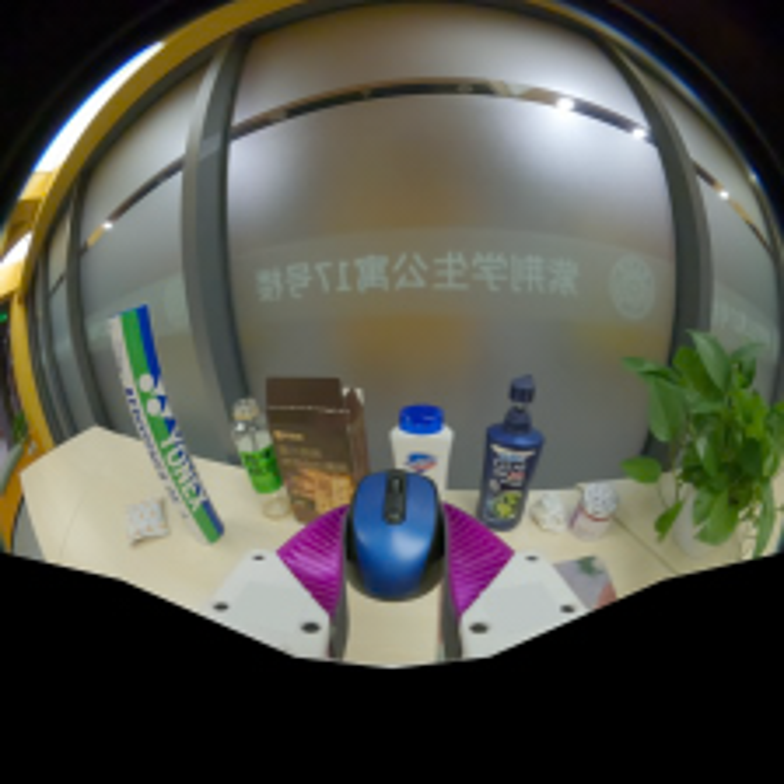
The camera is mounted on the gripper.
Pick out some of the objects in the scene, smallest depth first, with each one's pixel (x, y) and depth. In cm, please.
small white jar: [593, 512]; 35.1 cm
dark blue pump bottle: [516, 446]; 35.9 cm
white crumpled object: [600, 498]; 36.4 cm
brown cardboard box: [316, 425]; 37.2 cm
white bottle with blue cap: [421, 442]; 37.6 cm
clear green-label plastic bottle: [250, 432]; 40.8 cm
white crumpled object: [551, 512]; 41.0 cm

